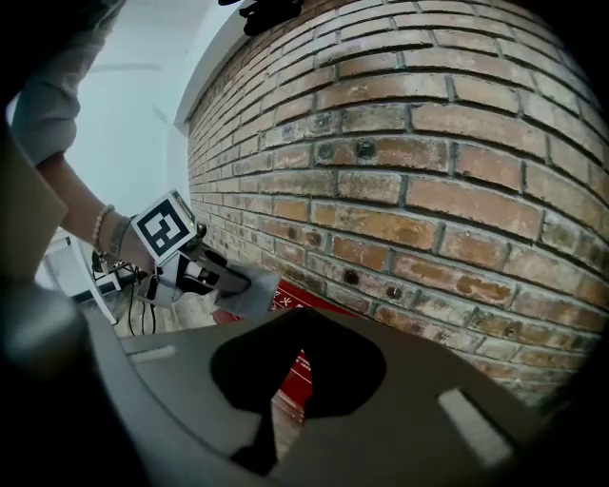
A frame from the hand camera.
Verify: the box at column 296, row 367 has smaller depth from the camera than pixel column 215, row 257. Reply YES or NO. YES.
